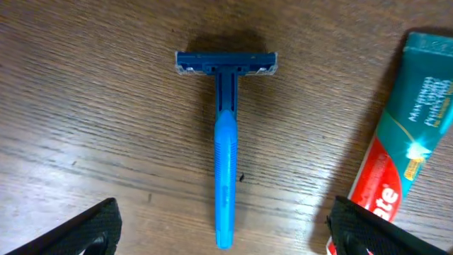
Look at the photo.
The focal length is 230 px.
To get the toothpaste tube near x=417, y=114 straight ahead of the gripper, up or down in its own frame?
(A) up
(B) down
(A) up
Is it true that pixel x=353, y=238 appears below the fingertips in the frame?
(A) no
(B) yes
(B) yes
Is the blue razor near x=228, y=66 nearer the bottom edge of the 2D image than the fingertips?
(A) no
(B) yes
(A) no
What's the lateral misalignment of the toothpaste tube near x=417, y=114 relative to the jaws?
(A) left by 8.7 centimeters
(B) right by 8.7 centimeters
(B) right by 8.7 centimeters
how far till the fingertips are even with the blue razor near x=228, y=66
2.5 centimeters
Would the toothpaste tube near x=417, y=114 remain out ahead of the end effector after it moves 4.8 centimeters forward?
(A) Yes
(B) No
(B) No
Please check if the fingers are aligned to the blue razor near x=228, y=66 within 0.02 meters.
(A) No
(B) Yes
(A) No
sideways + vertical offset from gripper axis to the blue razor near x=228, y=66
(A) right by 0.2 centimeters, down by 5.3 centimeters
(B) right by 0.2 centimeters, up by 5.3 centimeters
(B) right by 0.2 centimeters, up by 5.3 centimeters
